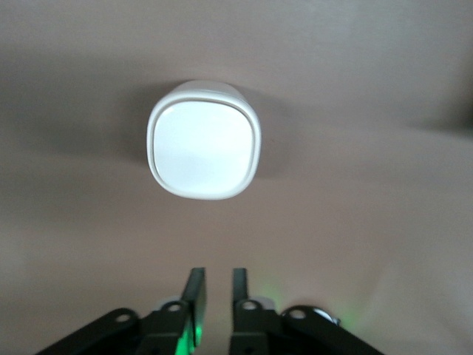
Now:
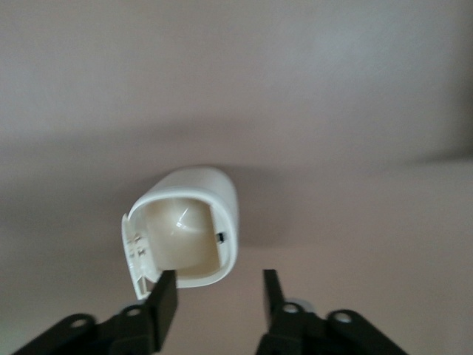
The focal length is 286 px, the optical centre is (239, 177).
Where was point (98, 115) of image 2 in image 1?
out of view
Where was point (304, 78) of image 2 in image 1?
[345, 14]
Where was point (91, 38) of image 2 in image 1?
out of view
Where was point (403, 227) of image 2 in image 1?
[384, 181]
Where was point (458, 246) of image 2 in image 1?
[419, 205]
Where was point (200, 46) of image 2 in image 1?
out of view
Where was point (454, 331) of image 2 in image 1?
[390, 274]
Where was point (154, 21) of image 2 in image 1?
out of view
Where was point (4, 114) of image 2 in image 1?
out of view
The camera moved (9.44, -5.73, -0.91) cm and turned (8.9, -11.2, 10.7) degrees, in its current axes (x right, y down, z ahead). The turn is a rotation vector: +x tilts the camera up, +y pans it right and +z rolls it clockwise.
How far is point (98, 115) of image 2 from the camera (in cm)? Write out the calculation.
In image 1: out of view, so can't triangulate
Estimated depth: about 44.0 cm
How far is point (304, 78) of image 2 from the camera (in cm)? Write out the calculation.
In image 1: (345, 14)
Lens distortion: small
Without the rotation = (345, 14) rotated by (-8.9, 11.2, -10.7) degrees = (373, 36)
Disparity in x = 373 - 304 = 69 px
Pixels from centre = 373 - 239 = 134 px
Depth = (focal length * move right - pixels from centre * move ahead) / disparity = (286 * 9.44 - 134 * (-0.91)) / 69 = (2699.84 - (-121.94)) / 69 = 2821.78 / 69 = 40.9 cm
